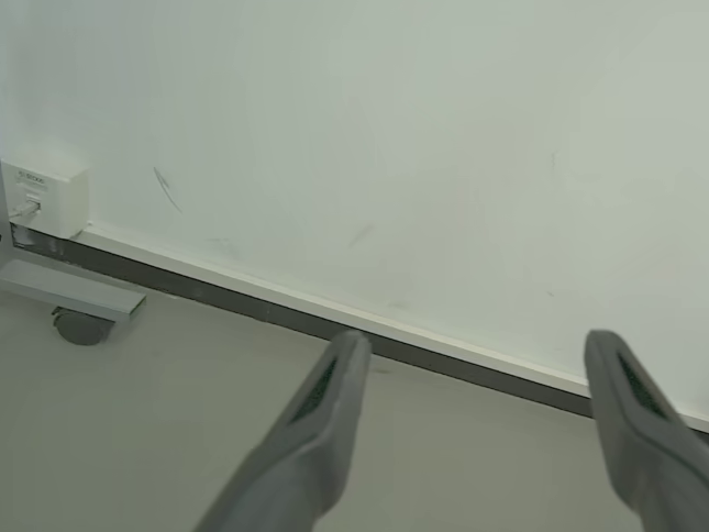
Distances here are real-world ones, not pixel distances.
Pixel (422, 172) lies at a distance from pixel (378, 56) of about 0.142m.
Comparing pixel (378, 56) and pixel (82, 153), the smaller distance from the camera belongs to pixel (378, 56).
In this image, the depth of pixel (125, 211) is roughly 0.820m.
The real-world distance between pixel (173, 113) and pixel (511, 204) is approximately 0.436m.
